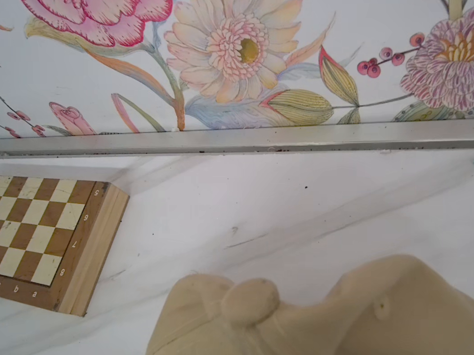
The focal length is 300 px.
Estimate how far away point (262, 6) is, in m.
0.225
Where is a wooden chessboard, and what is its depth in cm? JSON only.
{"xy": [19, 238], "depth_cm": 29.6}
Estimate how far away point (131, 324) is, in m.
0.262
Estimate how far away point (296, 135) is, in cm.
31.0
